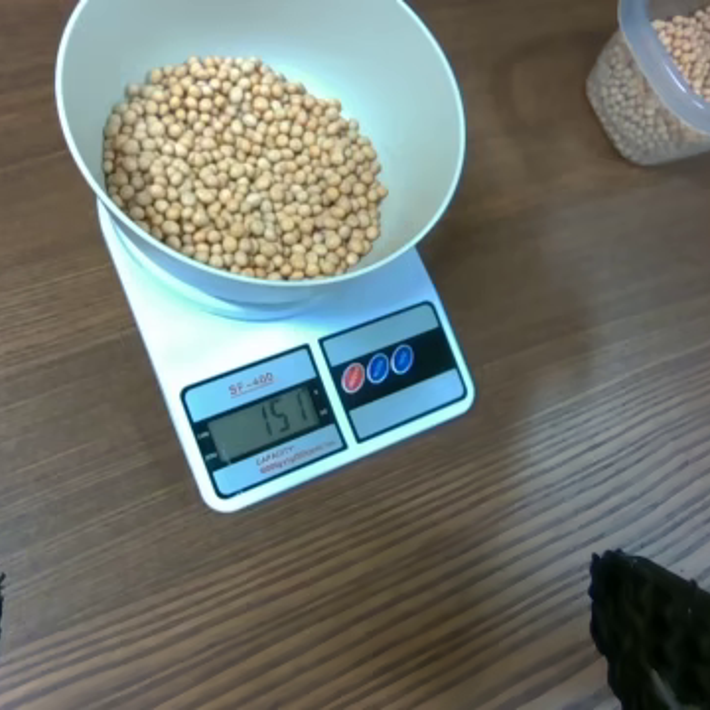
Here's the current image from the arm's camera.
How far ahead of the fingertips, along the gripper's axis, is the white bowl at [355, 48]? ~0.277 m
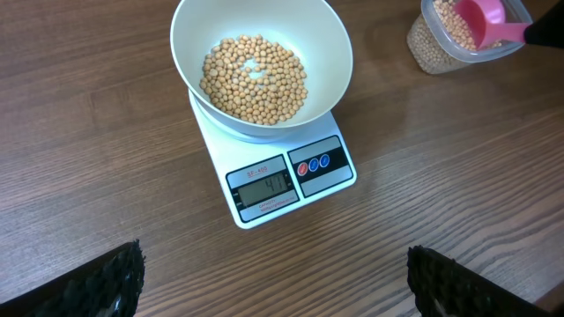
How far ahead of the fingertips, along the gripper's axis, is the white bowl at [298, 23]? ~0.279 m
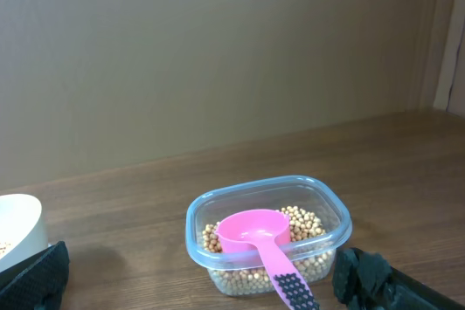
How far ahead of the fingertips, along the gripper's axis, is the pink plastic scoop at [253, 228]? ~0.185 m
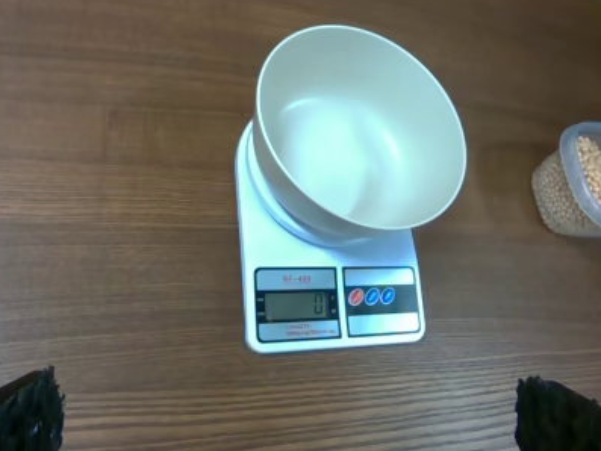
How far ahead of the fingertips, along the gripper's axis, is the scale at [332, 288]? ~0.255 m
